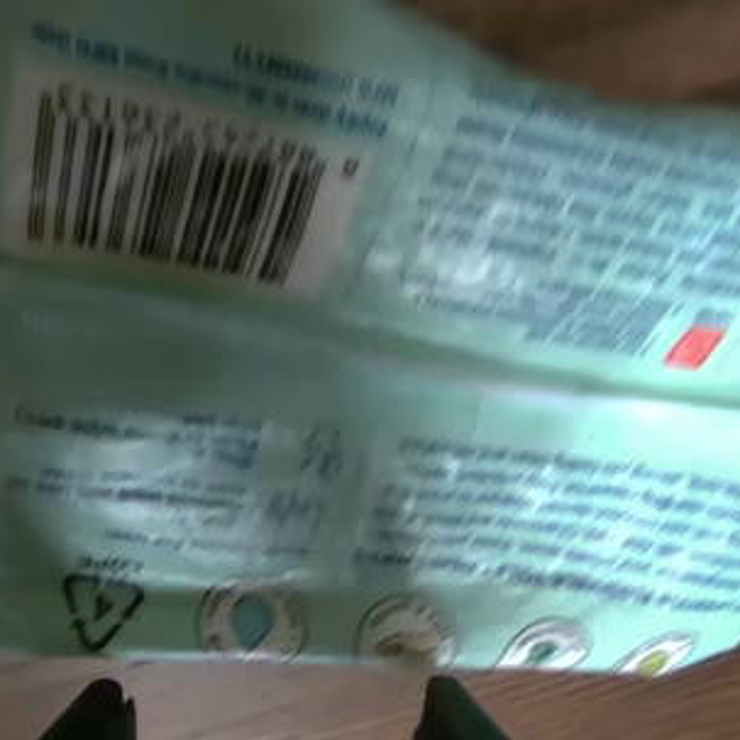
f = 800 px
Prompt: Which side of the image would the mint-green plastic snack packet move toward on its way to the barcode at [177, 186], the left or the right? Format: JSON
Response: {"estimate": "left"}

Prompt: To get to the barcode, what vertical direction in the photo does the mint-green plastic snack packet need to move in? Format: JSON
Response: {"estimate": "up"}

